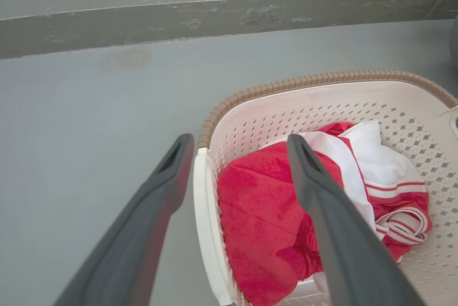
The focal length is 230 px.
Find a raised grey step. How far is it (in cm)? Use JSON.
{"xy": [213, 16], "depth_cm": 43.6}
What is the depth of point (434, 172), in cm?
27.3
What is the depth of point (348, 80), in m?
0.26
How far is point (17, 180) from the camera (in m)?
0.32
